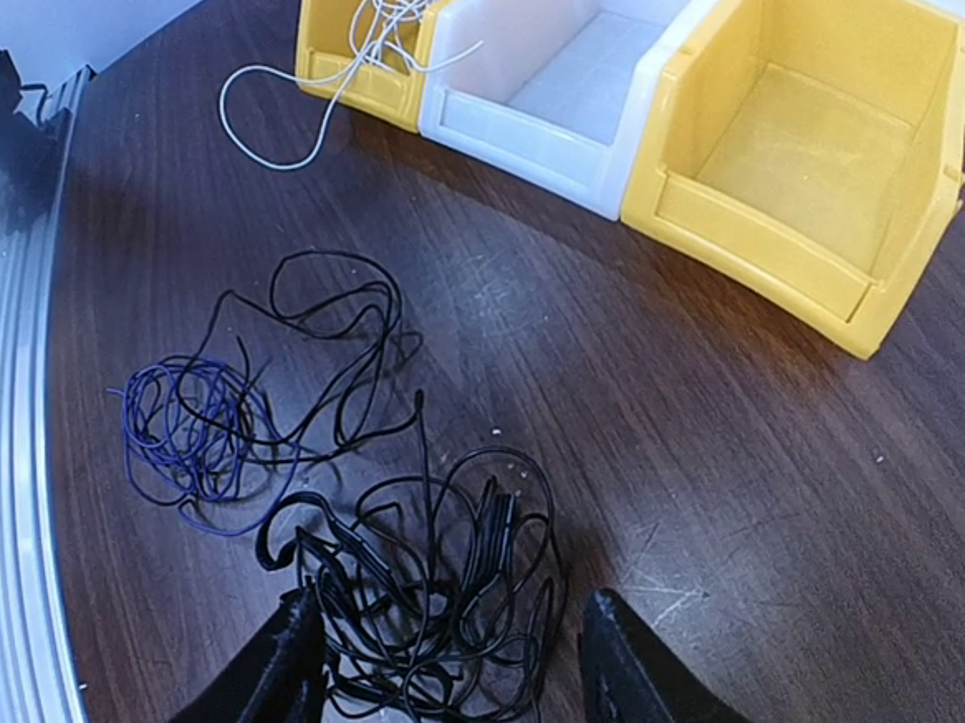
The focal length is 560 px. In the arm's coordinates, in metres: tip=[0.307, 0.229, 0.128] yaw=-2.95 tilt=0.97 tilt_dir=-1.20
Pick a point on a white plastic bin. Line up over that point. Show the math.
White plastic bin: pixel (580, 19)
Where the gripper would land: (534, 619)
Gap right in the picture ≈ 0.067 m
Gap up in the picture ≈ 0.331 m
Picture right, in the arm's axes = (cos(yaw), sin(yaw)) = (cos(-2.95), sin(-2.95)) = (-0.982, -0.190)
Picture up, in the arm's axes = (-sin(yaw), cos(yaw)) = (0.190, -0.982)
Move = gap right * picture right + gap up * picture up = 0.067 * (-0.982, -0.190) + 0.331 * (0.190, -0.982) = (-0.003, -0.338) m
Goal = tip + move = (0.307, 0.229) + (-0.003, -0.338) = (0.304, -0.109) m
Length of the move = sqrt((-0.003)^2 + (-0.338)^2) = 0.338 m
Lined up before moving (within 0.02 m)? 0.338 >= 0.02, so no
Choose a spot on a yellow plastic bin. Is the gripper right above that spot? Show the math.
Yellow plastic bin: pixel (796, 167)
Where the gripper would land: (534, 619)
Gap right in the picture ≈ 0.156 m
Gap up in the picture ≈ 0.187 m
Picture right, in the arm's axes = (cos(yaw), sin(yaw)) = (cos(-2.95), sin(-2.95)) = (-0.982, -0.190)
Picture up, in the arm's axes = (-sin(yaw), cos(yaw)) = (0.190, -0.982)
Move = gap right * picture right + gap up * picture up = 0.156 * (-0.982, -0.190) + 0.187 * (0.190, -0.982) = (-0.118, -0.213) m
Goal = tip + move = (0.307, 0.229) + (-0.118, -0.213) = (0.189, 0.016) m
Length of the move = sqrt((-0.118)^2 + (-0.213)^2) = 0.244 m
Lined up (within 0.02 m)? 0.244 >= 0.02, so no
